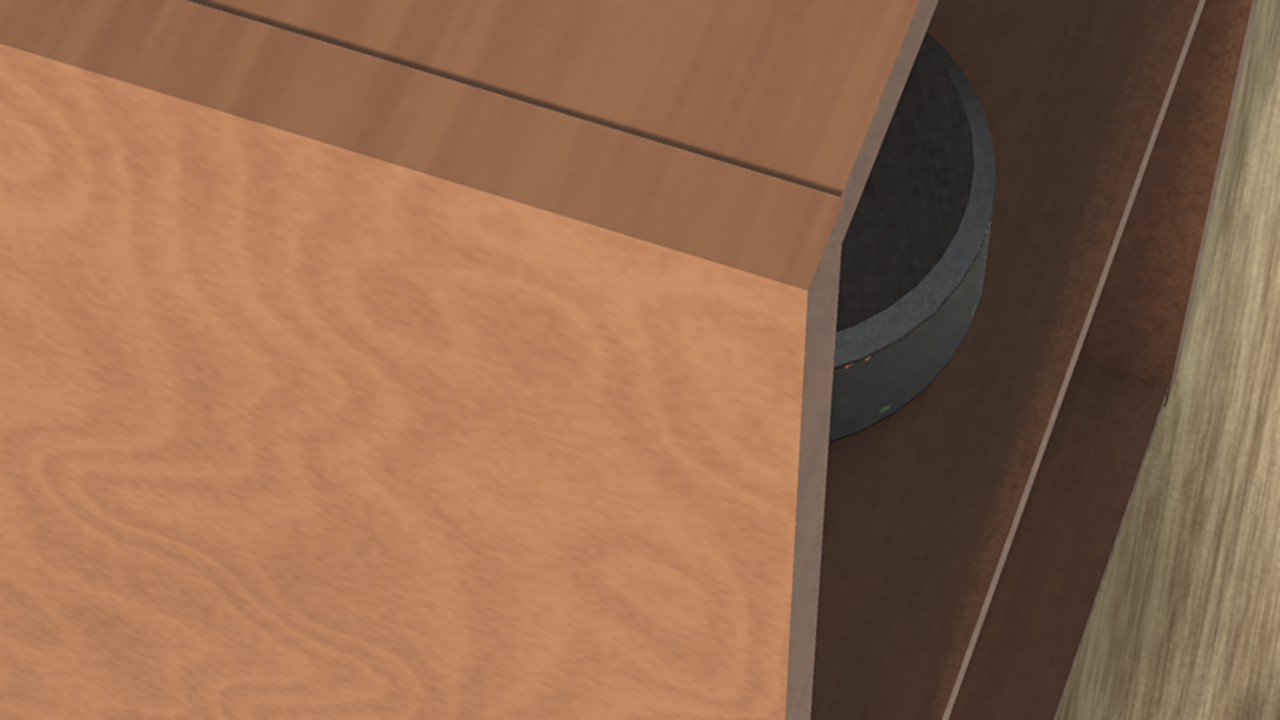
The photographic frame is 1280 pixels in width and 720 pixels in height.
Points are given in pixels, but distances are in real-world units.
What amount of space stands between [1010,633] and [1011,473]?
0.316 metres

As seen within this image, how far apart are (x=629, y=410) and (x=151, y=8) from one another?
0.210 ft

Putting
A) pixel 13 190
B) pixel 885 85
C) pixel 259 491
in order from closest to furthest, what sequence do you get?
pixel 885 85, pixel 13 190, pixel 259 491

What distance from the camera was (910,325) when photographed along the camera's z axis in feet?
2.249

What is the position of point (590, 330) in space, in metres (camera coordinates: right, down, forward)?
(-0.005, -0.003, 0.404)

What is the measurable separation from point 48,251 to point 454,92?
2.39 inches

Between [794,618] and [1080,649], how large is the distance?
58.8 centimetres

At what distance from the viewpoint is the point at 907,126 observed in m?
0.701

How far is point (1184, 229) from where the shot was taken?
38.90 inches

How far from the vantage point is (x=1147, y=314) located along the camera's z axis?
1027 millimetres

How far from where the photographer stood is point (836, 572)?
69.7cm

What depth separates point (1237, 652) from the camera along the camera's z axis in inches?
40.41

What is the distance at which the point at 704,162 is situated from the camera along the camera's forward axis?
390 millimetres

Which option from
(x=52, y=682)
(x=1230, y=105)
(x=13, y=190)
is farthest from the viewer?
(x=1230, y=105)

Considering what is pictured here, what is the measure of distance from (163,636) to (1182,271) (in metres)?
0.533

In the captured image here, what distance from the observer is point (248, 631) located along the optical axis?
50.1cm

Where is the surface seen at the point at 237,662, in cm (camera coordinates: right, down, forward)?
(-5.1, 3.8, 51.1)

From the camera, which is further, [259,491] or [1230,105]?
[1230,105]

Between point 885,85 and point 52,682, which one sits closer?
point 885,85

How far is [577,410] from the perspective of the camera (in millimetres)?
420

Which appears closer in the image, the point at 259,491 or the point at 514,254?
the point at 514,254

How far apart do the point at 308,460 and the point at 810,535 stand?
58 millimetres

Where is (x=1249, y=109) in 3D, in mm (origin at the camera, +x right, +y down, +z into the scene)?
(168, -69, 1109)
